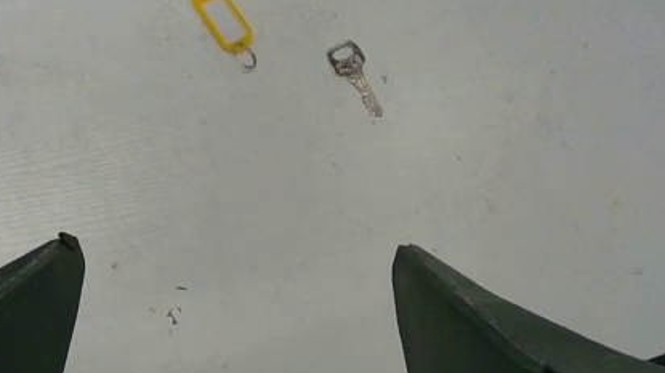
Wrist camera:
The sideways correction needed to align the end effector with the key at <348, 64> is 6 cm right.
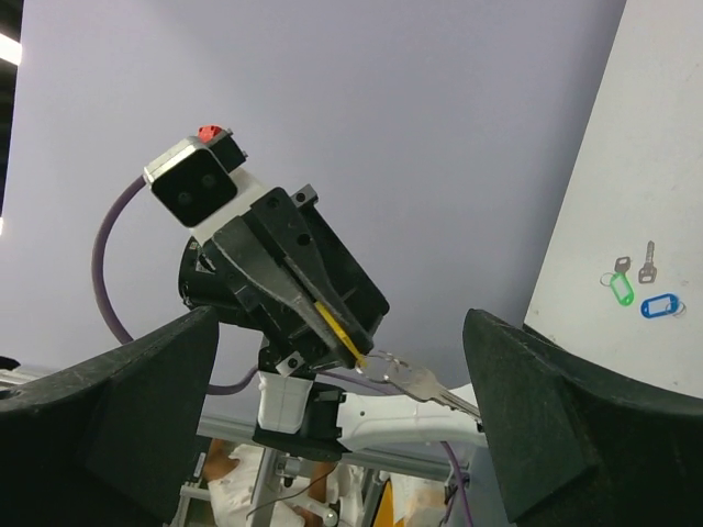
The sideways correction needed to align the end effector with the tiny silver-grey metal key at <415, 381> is 3 cm right.
